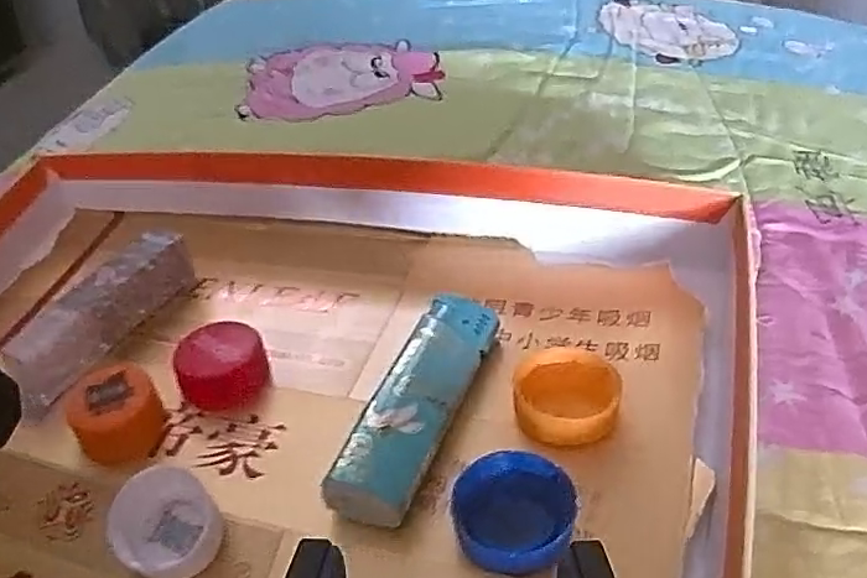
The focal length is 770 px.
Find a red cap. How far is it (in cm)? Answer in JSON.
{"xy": [219, 362], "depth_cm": 22.5}
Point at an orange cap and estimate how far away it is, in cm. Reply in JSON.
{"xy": [115, 417], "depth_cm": 21.0}
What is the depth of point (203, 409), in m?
0.23
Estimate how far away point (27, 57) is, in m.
2.37
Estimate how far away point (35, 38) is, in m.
2.40
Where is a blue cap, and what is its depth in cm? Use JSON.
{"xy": [515, 508], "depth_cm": 18.6}
